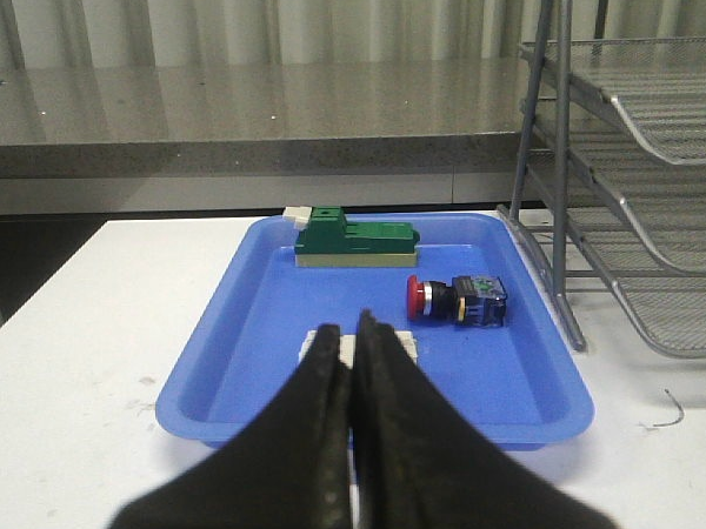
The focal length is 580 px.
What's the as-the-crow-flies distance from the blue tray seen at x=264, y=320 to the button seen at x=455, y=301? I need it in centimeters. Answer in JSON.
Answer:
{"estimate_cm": 15.8}
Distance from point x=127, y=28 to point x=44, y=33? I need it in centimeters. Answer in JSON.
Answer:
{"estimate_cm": 17.9}
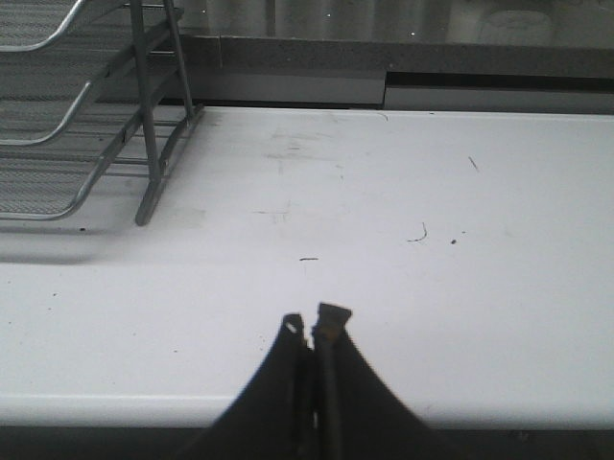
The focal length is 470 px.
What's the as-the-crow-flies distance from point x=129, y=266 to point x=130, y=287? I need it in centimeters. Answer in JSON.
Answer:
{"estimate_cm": 2.5}
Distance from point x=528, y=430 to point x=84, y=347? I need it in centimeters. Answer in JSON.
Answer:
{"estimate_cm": 27.7}
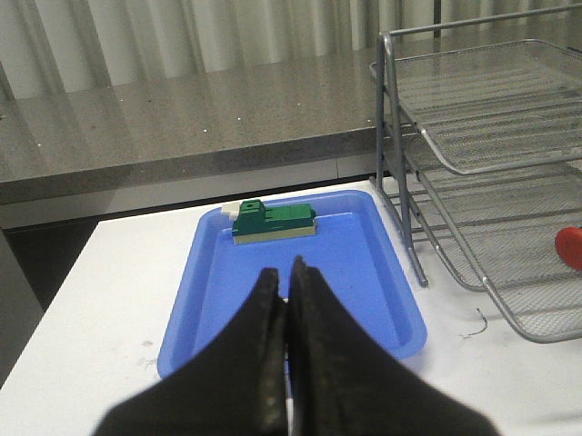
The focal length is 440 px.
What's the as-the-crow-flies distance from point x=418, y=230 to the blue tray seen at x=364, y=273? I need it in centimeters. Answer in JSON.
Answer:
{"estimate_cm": 10.1}
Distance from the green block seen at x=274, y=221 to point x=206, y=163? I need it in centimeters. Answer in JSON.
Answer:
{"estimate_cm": 18.4}
